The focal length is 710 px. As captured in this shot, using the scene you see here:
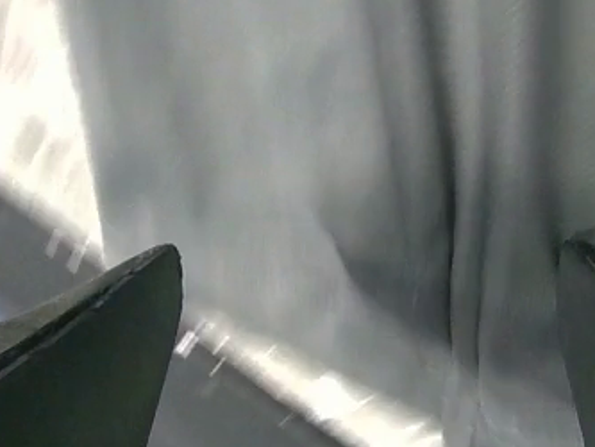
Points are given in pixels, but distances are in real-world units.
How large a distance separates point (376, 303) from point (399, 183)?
0.037 meters

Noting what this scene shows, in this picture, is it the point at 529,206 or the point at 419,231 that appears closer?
the point at 529,206

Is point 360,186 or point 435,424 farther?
point 435,424

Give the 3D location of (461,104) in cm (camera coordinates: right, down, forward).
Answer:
(3.4, -2.5, 14.4)

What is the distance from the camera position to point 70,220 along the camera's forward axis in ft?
0.834

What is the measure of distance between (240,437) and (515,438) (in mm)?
104

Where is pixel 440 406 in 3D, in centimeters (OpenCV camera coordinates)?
(3.8, 4.9, 18.7)

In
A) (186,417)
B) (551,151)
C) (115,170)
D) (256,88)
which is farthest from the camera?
(186,417)

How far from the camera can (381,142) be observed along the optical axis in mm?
161

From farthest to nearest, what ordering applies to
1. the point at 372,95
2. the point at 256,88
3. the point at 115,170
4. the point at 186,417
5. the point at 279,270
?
the point at 186,417
the point at 115,170
the point at 279,270
the point at 256,88
the point at 372,95

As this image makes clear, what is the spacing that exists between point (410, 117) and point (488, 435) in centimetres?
8.6

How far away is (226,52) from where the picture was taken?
177mm

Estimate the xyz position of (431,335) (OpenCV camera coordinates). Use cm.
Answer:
(3.4, 2.8, 17.7)

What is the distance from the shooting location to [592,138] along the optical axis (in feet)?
0.425

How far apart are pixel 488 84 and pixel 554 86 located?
0.014 metres

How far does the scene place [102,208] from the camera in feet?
0.787

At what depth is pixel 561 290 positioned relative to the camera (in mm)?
140

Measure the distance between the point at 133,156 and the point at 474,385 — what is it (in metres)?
0.119

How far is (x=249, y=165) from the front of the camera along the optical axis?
190mm

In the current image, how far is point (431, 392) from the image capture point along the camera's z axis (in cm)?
18.6

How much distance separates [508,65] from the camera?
5.25 inches

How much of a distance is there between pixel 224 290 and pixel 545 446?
10.3 centimetres

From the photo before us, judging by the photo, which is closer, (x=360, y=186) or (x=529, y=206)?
(x=529, y=206)
